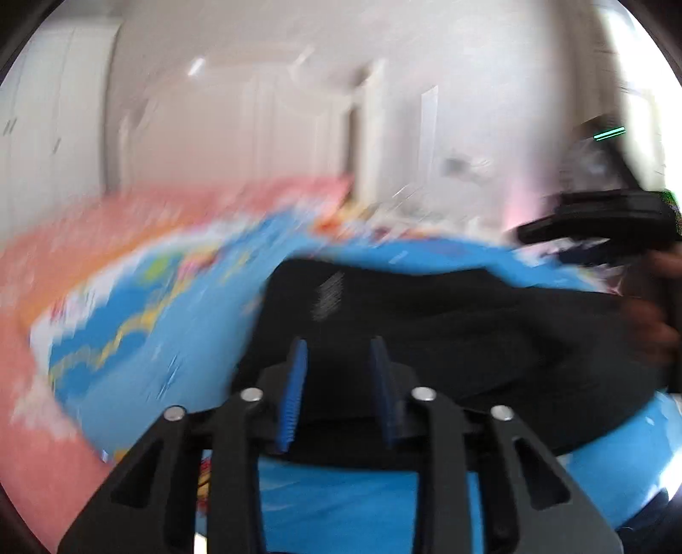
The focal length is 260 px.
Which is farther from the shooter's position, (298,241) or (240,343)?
(298,241)

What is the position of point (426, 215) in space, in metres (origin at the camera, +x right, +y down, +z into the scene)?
(0.315, -0.237, 0.902)

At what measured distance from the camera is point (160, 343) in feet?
0.788

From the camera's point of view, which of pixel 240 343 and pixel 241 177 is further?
pixel 241 177

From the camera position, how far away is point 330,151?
85.5 centimetres

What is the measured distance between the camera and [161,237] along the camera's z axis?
1.674ft

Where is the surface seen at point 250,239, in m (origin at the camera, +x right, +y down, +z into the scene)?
(-0.185, -0.086, 0.525)

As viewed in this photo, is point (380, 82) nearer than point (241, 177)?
Yes

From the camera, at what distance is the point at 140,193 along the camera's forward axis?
1.066 metres

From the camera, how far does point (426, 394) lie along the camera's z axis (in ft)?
0.247

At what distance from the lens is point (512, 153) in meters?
0.729

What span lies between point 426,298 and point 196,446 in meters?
0.238

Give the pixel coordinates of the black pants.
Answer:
(426, 324)

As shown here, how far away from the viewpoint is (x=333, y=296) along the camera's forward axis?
25.6cm

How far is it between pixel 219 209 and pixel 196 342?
588 millimetres

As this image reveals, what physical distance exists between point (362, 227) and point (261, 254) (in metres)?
0.242

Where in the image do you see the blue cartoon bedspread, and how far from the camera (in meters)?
(141, 341), 0.237 meters

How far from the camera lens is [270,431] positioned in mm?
66

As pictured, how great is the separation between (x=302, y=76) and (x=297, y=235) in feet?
2.226
